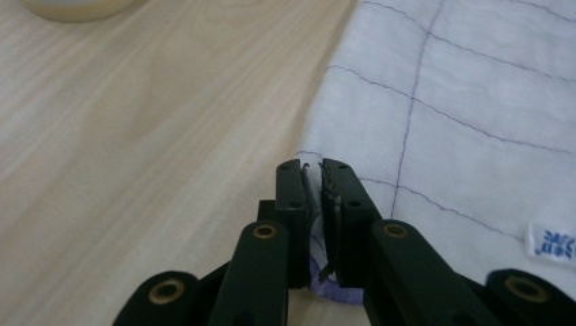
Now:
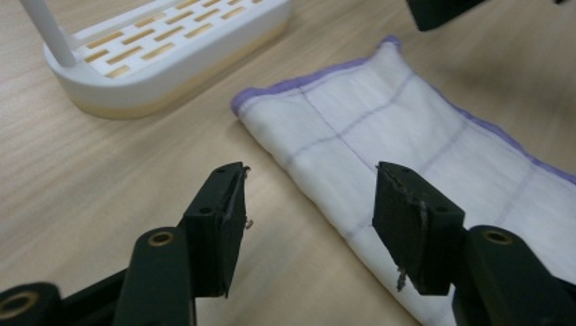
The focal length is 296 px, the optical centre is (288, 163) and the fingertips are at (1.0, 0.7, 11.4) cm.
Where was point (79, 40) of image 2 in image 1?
out of view
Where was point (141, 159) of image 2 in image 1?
[123, 54]
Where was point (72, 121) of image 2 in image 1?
[39, 30]
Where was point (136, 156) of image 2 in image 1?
[116, 52]
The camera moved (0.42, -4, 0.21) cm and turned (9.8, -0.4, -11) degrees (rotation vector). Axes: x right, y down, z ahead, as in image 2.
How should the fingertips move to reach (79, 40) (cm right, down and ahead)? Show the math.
Match in image 1: out of view, so can't triangulate
Depth by eye ≈ 16.5 cm
Right of the camera ≈ -11.8 cm
Down from the camera ≈ -7.0 cm
From the fingertips = (right, down, depth) - fingertips = (-11.8, -7.0, 16.5) - (1.0, 0.7, 11.4) = (-12.8, -7.7, 5.1) cm
Would the fingertips close on that exact spot? no
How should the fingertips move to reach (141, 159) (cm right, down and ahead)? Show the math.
Match in image 1: (123, 54)
Lens distortion: small
Without the rotation = (123, 54) rotated by (-9.8, 0.4, 11) degrees = (152, 82)
Parallax in y = 82 - 159 = -77 px
Pixels from centre = 82 - 163 = -81 px
Depth = (focal length · move down - pixels from centre · move ahead) / parallax = (296 · (-4) - (-81) · 0.21) / (-77) = (-1184 - (-17.01)) / (-77) = -1166.99 / (-77) = 15.2 cm
Right of the camera = (x - centre x) · depth / focal length = (141 - 288) · 15.2 / 296 = -7.5 cm
Down from the camera = (y - centre y) · depth / focal length = (159 - 163) · 15.2 / 296 = -0.2 cm
From the fingertips = (right, down, depth) - fingertips = (-7.5, -0.2, 15.2) - (1.0, 0.7, 11.4) = (-8.5, -0.9, 3.8) cm
Would the fingertips close on that exact spot? no
